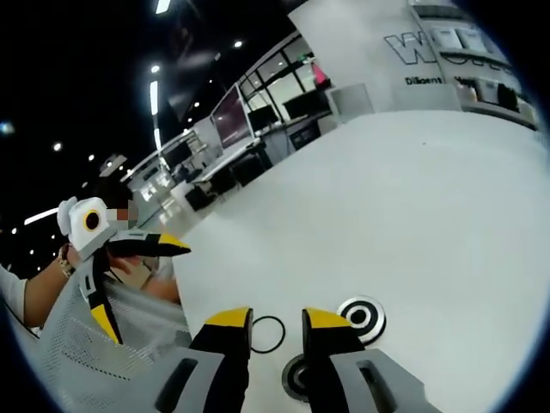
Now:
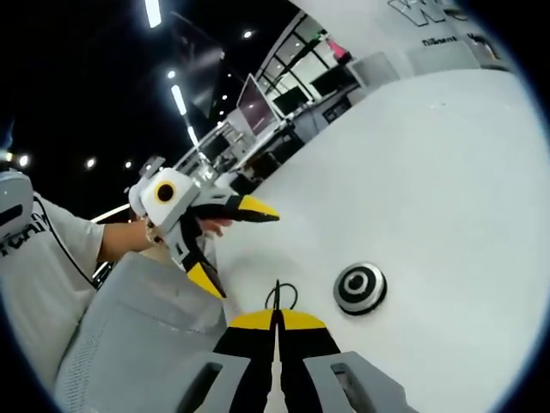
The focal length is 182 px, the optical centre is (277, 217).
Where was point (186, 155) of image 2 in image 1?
[148, 158]
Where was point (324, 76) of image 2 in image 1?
[298, 98]
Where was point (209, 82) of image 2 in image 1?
[192, 83]
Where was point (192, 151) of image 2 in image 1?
[154, 155]
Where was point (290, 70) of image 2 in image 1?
[267, 87]
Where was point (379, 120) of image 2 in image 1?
[356, 150]
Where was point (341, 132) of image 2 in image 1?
[315, 157]
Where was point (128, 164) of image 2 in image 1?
[91, 157]
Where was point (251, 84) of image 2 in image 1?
[233, 94]
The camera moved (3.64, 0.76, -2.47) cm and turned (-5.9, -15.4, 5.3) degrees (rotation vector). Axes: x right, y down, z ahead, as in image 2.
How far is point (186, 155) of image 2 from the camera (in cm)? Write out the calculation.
Match in image 1: (148, 158)
Lens distortion: too large to triangulate
Estimated depth ~ 440.2 cm
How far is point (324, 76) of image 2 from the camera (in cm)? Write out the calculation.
Match in image 1: (298, 98)
Lens distortion: too large to triangulate
Estimated depth ~ 234.3 cm
